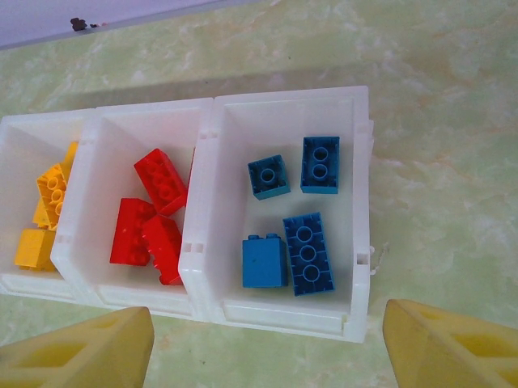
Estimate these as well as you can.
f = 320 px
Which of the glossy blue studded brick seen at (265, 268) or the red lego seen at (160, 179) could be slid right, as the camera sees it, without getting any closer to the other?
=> the glossy blue studded brick
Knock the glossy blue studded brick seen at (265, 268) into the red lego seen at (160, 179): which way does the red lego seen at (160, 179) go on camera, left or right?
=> left
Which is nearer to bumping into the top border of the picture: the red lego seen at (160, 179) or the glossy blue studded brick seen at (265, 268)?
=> the red lego
